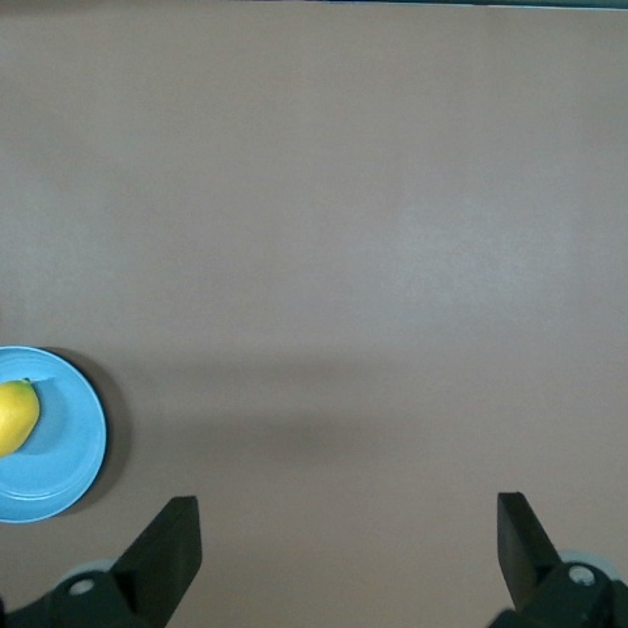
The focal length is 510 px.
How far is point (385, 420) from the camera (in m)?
0.58
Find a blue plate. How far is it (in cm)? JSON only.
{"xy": [30, 484], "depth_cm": 56.9}
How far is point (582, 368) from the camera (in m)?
0.58
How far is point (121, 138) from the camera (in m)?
0.57
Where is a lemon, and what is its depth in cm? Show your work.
Pixel: (1, 418)
Edge pixels: (0, 383), (0, 457)
Size in the image = 457 - 383 = 74 px
Actual size ≈ 7.8 cm
Depth = focal length · actual size / size in the image = 510 · 7.8 / 74 = 53.8 cm
